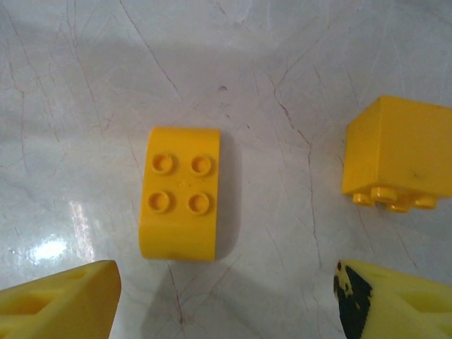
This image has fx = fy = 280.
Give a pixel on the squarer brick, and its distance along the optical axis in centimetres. (399,151), 11.0 centimeters
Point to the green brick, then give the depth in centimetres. Green brick not visible
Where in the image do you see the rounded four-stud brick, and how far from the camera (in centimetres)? (180,203), 11.4 centimeters
